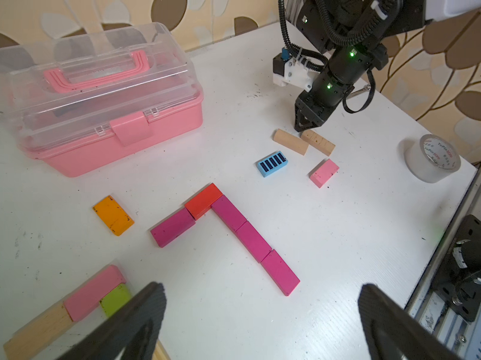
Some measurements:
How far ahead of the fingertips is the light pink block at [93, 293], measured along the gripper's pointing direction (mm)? 106
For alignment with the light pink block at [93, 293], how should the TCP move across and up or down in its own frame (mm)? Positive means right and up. -218, -151
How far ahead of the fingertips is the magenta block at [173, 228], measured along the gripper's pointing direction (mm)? 182
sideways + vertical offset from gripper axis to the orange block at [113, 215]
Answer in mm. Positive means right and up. -226, -95
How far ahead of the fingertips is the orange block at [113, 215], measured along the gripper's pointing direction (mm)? 186
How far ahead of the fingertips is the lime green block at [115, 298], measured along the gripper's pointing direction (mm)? 103
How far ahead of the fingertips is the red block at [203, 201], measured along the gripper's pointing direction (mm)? 221
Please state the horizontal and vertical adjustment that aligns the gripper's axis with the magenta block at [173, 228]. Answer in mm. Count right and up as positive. -139, -115
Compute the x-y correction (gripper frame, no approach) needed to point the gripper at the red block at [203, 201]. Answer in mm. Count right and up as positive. -99, -95
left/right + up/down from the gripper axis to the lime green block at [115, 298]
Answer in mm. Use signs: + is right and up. -190, -158
